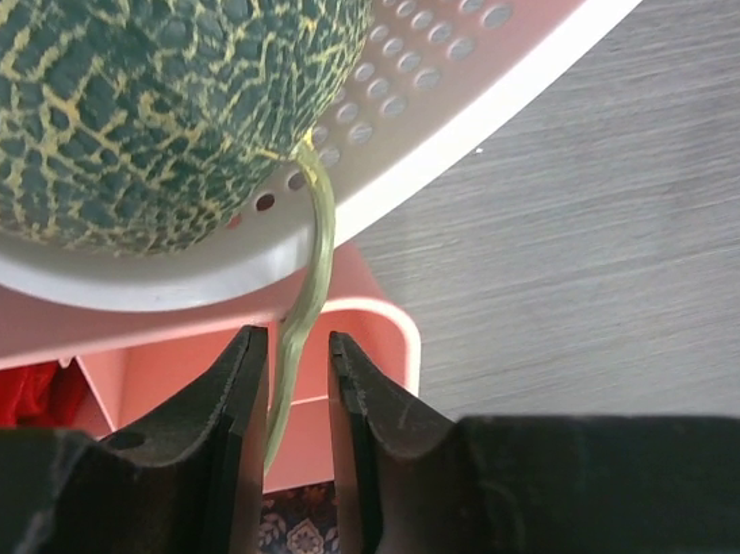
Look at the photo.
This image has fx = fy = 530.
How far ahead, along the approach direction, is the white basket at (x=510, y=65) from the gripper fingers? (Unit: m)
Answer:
About 0.039 metres.
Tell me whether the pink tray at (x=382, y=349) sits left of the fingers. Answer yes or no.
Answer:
No.
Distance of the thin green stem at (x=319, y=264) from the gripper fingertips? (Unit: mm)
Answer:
About 22 millimetres.
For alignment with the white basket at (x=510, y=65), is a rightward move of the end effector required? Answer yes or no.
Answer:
Yes.
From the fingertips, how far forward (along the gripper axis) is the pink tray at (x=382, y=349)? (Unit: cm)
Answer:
About 3.3 centimetres.
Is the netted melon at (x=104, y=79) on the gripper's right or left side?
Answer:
Left.
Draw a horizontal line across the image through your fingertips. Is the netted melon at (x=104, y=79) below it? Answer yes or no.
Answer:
No.
